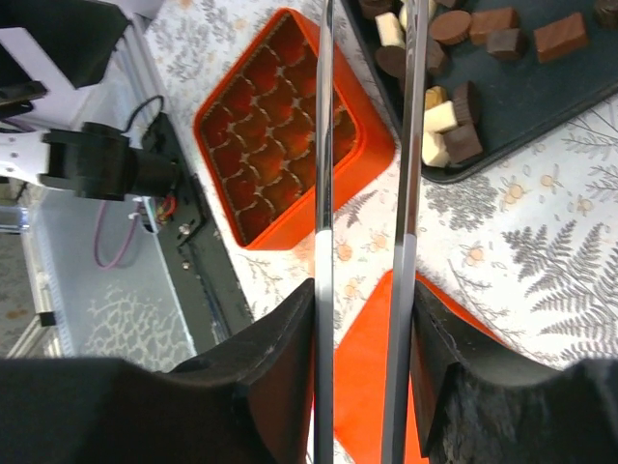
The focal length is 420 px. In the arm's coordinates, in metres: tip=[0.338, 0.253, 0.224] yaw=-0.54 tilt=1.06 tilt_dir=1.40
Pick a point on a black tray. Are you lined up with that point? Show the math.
Black tray: at (537, 96)
Spot straight below the gripper: (517, 276)
Offset right in the picture ~ 0.021 m
Offset up in the picture ~ 0.140 m
Picture right, in the arm's axes = (cos(yaw), sin(yaw)) = (cos(-0.54), sin(-0.54)) = (0.858, -0.514)
Picture up, in the arm's axes = (-sin(yaw), cos(yaw)) = (0.514, 0.858)
Move = offset right * picture right + offset up * picture up = 0.021 * (0.858, -0.514) + 0.140 * (0.514, 0.858) = (0.090, 0.109) m
Target = tip + move = (0.338, 0.253) + (0.090, 0.109) = (0.428, 0.362) m
Length of the move = sqrt(0.090**2 + 0.109**2) = 0.141 m
Lined up (within 0.02 m)? 0.141 >= 0.02, so no
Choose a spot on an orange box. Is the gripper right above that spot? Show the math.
Orange box: at (255, 118)
Spot straight below the gripper: (517, 276)
Offset right in the picture ~ -0.255 m
Offset up in the picture ~ 0.167 m
Picture right, in the arm's axes = (cos(yaw), sin(yaw)) = (cos(-0.54), sin(-0.54)) = (0.858, -0.514)
Picture up, in the arm's axes = (-sin(yaw), cos(yaw)) = (0.514, 0.858)
Move = offset right * picture right + offset up * picture up = -0.255 * (0.858, -0.514) + 0.167 * (0.514, 0.858) = (-0.133, 0.274) m
Target = tip + move = (0.338, 0.253) + (-0.133, 0.274) = (0.205, 0.527) m
Length of the move = sqrt((-0.133)**2 + 0.274**2) = 0.305 m
Lined up (within 0.02 m)? 0.305 >= 0.02, so no
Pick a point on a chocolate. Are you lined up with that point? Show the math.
Chocolate: at (562, 38)
Spot straight below the gripper: (517, 276)
Offset right in the picture ~ 0.043 m
Offset up in the picture ~ 0.174 m
Picture right, in the arm's axes = (cos(yaw), sin(yaw)) = (cos(-0.54), sin(-0.54)) = (0.858, -0.514)
Picture up, in the arm's axes = (-sin(yaw), cos(yaw)) = (0.514, 0.858)
Move = offset right * picture right + offset up * picture up = 0.043 * (0.858, -0.514) + 0.174 * (0.514, 0.858) = (0.126, 0.127) m
Target = tip + move = (0.338, 0.253) + (0.126, 0.127) = (0.464, 0.380) m
Length of the move = sqrt(0.126**2 + 0.127**2) = 0.179 m
Lined up (within 0.02 m)? 0.179 >= 0.02, so no
